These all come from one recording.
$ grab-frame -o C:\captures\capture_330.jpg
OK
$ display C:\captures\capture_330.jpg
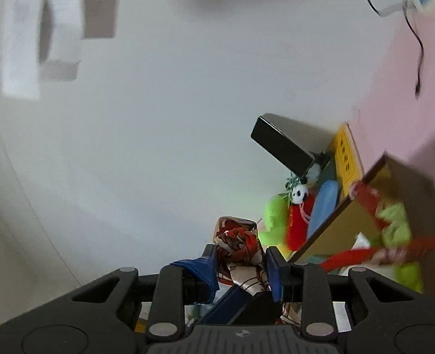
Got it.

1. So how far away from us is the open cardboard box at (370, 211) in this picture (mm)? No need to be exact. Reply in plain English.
Around 253 mm.
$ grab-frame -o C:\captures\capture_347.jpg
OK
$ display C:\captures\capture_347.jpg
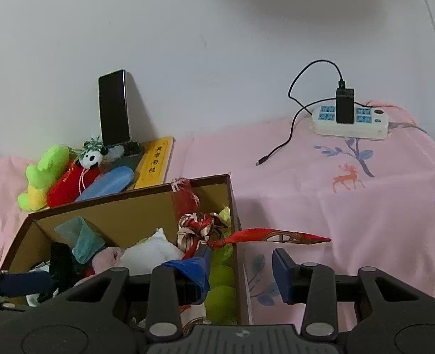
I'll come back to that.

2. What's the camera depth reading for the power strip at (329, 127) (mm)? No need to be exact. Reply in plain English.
Estimated at 513 mm.
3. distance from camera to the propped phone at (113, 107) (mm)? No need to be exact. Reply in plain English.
540 mm or so.
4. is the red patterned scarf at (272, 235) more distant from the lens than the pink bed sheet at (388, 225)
no
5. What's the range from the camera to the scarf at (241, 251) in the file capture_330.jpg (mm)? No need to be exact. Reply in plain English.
I'd estimate 140 mm.
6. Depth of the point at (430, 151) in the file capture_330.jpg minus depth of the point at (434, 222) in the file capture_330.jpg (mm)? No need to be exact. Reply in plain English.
Roughly 90 mm.
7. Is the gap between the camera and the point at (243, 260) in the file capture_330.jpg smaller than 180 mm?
yes
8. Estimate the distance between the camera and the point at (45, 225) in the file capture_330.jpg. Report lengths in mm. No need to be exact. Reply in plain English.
Close to 1326 mm.
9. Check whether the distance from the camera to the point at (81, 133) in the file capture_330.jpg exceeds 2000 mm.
no
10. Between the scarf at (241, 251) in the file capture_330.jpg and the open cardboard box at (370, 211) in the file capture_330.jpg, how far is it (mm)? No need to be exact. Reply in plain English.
Somewhere around 190 mm.
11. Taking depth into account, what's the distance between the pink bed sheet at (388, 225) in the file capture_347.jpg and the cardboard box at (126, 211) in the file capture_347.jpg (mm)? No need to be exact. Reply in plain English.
About 360 mm apart.
